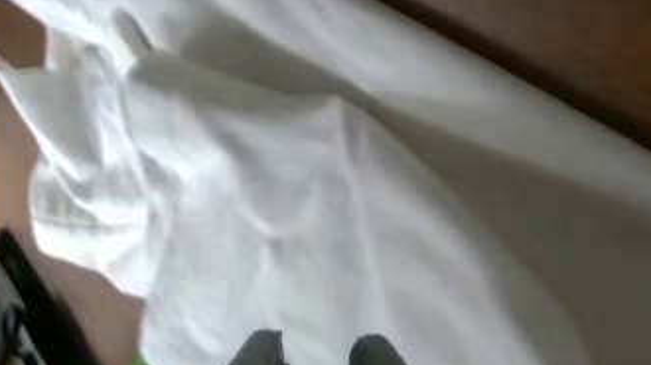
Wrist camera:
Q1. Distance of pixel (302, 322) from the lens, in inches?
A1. 8.8 in, roughly.

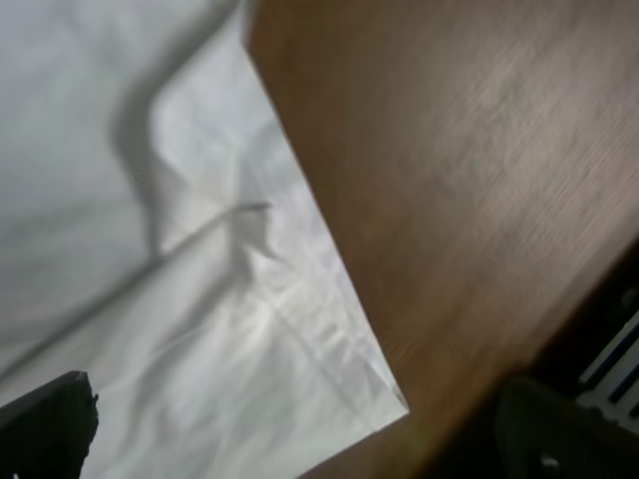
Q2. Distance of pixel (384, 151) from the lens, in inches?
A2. 7.8 in, roughly.

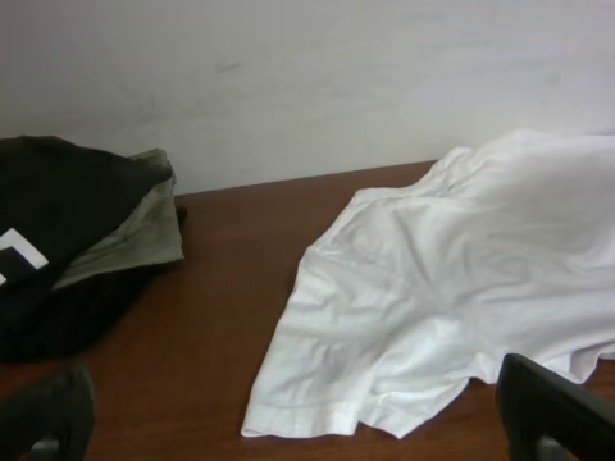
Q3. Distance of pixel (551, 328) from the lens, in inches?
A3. 12.7 in, roughly.

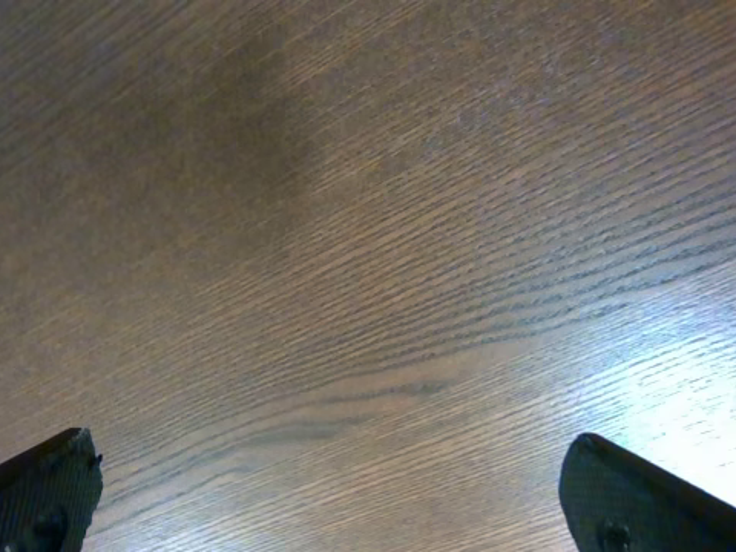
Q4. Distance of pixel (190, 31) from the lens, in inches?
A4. 7.7 in, roughly.

